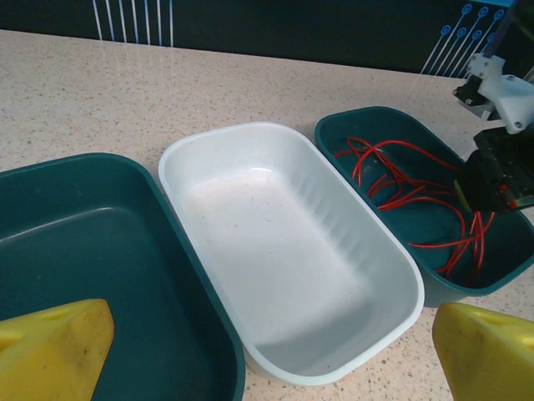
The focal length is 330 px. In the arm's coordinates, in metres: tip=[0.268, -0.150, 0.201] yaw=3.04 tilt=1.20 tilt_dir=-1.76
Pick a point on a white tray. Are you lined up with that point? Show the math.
White tray: pixel (292, 276)
Going straight down, the gripper lands: below the picture
Gap right in the picture ≈ 0.061 m
Gap up in the picture ≈ 0.117 m
Picture right, in the arm's axes = (cos(yaw), sin(yaw)) = (cos(3.04), sin(3.04)) = (-0.995, 0.101)
Picture up, in the arm's axes = (-sin(yaw), cos(yaw)) = (-0.101, -0.995)
Move = gap right × picture right + gap up × picture up = 0.061 × (-0.995, 0.101) + 0.117 × (-0.101, -0.995) = (-0.073, -0.110) m
Target = tip + move = (0.268, -0.150) + (-0.073, -0.110) = (0.195, -0.260) m
Distance to move = √((-0.073)² + (-0.110)²) = 0.132 m
Lined up (within 0.02 m)? 0.132 ≥ 0.02, so no
